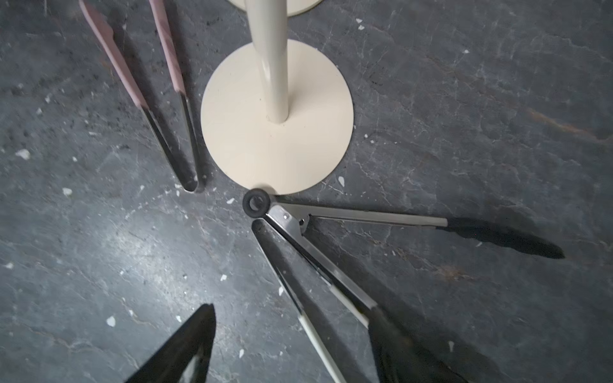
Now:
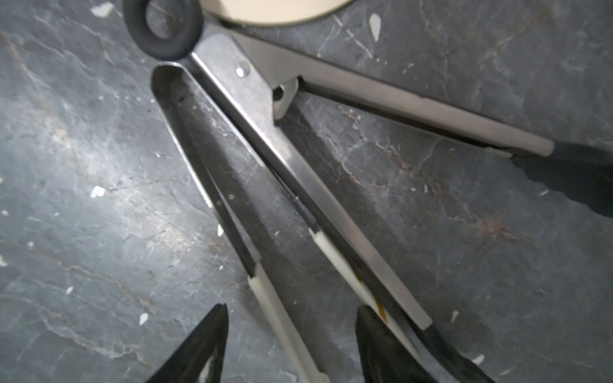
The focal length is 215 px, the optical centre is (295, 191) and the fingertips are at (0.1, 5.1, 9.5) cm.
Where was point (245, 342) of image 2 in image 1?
[300, 371]
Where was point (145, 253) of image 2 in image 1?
[243, 309]
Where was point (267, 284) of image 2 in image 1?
[308, 322]
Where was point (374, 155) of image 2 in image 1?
[356, 238]
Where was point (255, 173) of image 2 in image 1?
[295, 257]
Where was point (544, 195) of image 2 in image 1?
[480, 246]
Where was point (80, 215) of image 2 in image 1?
[215, 290]
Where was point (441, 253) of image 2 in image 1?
[419, 294]
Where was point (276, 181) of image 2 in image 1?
[305, 261]
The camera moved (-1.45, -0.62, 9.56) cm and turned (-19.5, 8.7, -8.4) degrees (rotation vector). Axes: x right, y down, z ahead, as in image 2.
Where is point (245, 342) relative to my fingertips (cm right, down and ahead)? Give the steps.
In image 1: (300, 371)
Lens distortion: small
Corrected for the turn = (300, 371) rotated by (19.5, -8.7, 8.4) degrees = (252, 270)
Parallax in y = 270 - 342 = -72 px
Pixels from centre = 270 - 191 = 79 px
Depth = (focal length * move down - pixels from centre * move ahead) / parallax = (215 * (-0.62) - 79 * 9.56) / (-72) = (-133.3 - 755.24) / (-72) = -888.54 / (-72) = 12.3 cm
Right of the camera: about -2.9 cm
Down from the camera: about 8.1 cm
From the fingertips = (right, down, depth) - fingertips = (-2.9, 8.1, 12.3) - (0.1, 5.1, 9.5) = (-3.0, 3.0, 2.8) cm
Would closing now pinch that exact spot? no
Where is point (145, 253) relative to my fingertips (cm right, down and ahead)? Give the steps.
In image 1: (243, 309)
Lens distortion: small
Corrected for the turn = (243, 309) rotated by (19.5, -8.7, 8.4) degrees = (204, 219)
Parallax in x = 204 - 145 = 59 px
Pixels from centre = 204 - 295 = -91 px
Depth = (focal length * move right - pixels from centre * move ahead) / parallax = (215 * (-1.45) - (-91) * 9.56) / 59 = (-311.75 - (-869.96)) / 59 = 558.21 / 59 = 9.5 cm
Right of the camera: about -6.6 cm
Down from the camera: about 2.5 cm
From the fingertips = (right, down, depth) - fingertips = (-6.6, 2.5, 9.5) - (0.1, 5.1, 9.5) = (-6.7, -2.6, 0.0) cm
Would closing now pinch that exact spot? no
